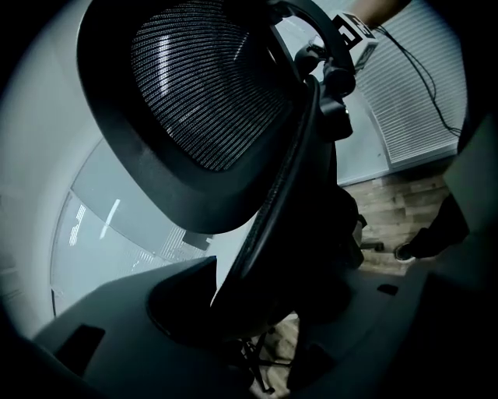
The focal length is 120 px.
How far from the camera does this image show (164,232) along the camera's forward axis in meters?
0.915

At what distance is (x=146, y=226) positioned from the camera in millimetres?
851

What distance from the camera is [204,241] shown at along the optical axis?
41.30 inches

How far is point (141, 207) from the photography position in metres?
0.850

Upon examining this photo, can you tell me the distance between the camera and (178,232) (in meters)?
0.975

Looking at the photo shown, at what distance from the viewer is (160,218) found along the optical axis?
917mm

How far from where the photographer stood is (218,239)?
990mm

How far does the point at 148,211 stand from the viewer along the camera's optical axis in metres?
0.875

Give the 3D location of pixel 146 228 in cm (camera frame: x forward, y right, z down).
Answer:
(84.6, -93.5, 26.0)

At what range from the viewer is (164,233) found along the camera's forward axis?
91.5cm
